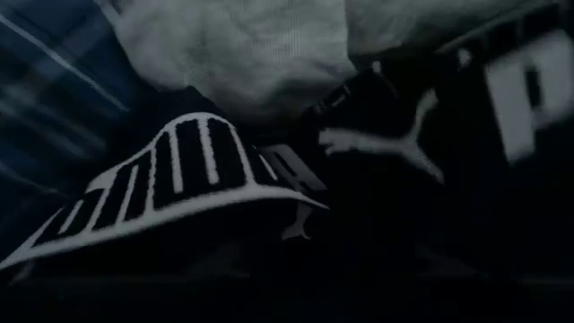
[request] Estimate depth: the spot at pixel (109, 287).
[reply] 3.5 cm.
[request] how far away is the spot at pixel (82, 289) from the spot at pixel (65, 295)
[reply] 0.2 cm.
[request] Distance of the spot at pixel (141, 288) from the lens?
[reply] 3.5 cm.
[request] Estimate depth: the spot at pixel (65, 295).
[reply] 3.5 cm.
